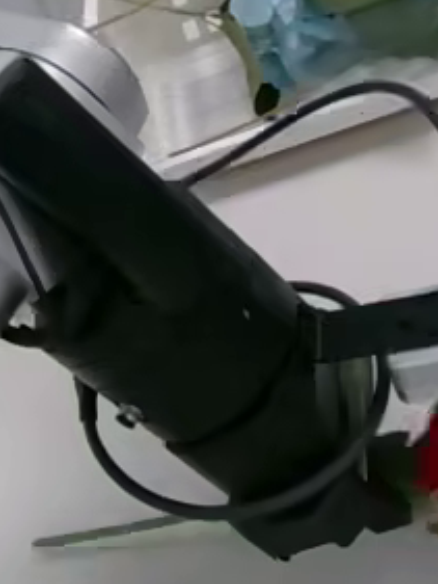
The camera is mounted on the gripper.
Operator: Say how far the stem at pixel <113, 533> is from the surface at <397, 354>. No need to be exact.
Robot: 23 centimeters
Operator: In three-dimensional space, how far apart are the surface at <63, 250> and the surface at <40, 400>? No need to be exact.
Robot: 32 centimeters
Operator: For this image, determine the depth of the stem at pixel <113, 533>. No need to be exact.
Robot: 47 centimeters
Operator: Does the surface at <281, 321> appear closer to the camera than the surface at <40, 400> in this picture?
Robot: Yes
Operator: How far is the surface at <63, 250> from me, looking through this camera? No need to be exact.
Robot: 27 centimeters
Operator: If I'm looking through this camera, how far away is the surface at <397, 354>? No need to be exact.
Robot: 32 centimeters
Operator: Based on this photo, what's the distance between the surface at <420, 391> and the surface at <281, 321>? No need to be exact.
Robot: 6 centimeters
